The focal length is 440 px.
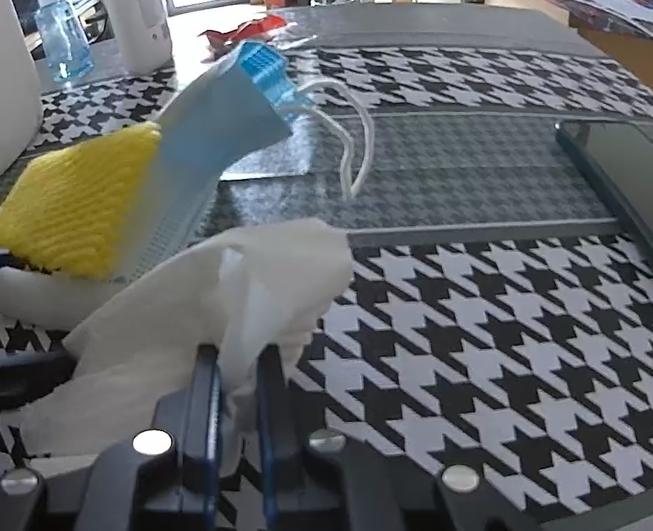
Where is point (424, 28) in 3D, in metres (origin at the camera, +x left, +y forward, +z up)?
(-0.108, 0.381, 0.230)

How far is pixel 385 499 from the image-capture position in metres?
0.066

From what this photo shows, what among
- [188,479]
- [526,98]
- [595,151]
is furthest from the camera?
[526,98]

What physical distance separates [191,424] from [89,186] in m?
0.112

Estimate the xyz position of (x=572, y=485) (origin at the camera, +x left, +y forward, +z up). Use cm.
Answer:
(-8.1, 10.9, -6.8)

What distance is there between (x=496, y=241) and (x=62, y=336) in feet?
0.609

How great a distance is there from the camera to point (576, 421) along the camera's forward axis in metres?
0.123

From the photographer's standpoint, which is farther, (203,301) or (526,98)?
(526,98)

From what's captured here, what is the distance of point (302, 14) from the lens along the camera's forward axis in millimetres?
427

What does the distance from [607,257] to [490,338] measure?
80 millimetres

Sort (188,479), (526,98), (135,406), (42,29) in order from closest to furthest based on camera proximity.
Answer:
(188,479), (135,406), (526,98), (42,29)

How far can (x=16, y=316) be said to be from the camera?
15.4 cm

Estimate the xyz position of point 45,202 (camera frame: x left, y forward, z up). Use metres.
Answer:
(0.120, 0.159, 0.027)

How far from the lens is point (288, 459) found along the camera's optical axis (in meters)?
0.077

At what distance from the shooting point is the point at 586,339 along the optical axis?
0.472 feet

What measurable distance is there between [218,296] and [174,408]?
3.6 centimetres

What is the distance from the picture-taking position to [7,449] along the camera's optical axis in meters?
0.115

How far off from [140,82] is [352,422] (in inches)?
13.00

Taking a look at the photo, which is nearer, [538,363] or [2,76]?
[538,363]

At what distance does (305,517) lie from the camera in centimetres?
6.9

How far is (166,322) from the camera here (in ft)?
0.399

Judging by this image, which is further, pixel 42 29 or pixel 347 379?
pixel 42 29

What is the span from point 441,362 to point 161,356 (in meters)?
0.091
